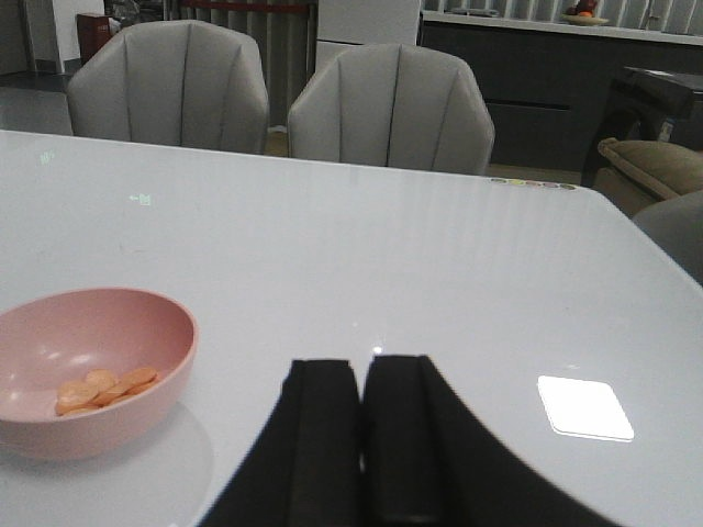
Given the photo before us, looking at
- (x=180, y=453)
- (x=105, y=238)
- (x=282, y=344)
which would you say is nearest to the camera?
(x=180, y=453)

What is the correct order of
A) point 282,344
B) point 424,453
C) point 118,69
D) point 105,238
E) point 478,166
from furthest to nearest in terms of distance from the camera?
point 118,69, point 478,166, point 105,238, point 282,344, point 424,453

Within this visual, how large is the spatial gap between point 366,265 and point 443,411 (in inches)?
19.57

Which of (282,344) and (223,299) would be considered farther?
(223,299)

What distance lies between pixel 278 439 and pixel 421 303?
0.445 meters

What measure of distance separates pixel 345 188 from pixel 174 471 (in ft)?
1.801

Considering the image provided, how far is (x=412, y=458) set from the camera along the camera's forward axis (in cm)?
8.7

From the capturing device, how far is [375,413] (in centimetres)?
9.8

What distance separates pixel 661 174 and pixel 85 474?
1.570 metres

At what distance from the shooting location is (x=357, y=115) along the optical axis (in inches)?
51.81

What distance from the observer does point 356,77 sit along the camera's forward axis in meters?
1.302

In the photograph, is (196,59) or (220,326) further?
(196,59)

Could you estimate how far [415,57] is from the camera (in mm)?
1310

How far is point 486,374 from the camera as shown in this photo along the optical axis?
43.4cm

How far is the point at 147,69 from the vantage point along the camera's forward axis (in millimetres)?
1355

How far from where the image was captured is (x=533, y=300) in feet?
1.813

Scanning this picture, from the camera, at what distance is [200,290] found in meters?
0.512

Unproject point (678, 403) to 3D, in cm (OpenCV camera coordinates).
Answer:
(25.6, 11.9, 42.4)

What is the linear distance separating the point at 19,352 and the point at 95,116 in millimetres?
1109

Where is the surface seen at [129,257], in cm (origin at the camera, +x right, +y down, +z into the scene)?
(-22.5, 0.7, 55.9)

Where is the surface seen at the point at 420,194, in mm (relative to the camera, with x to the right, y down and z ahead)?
(109, -85, 818)

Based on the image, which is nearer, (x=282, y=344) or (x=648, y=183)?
(x=282, y=344)

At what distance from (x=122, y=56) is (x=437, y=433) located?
4.774 ft
